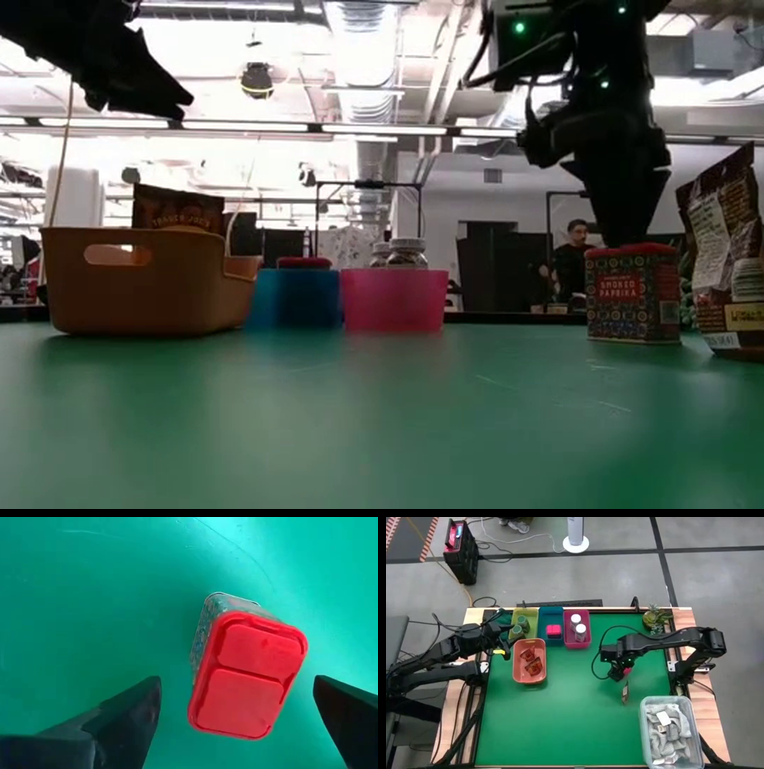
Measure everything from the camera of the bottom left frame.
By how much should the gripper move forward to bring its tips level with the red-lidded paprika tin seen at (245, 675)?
6 millimeters
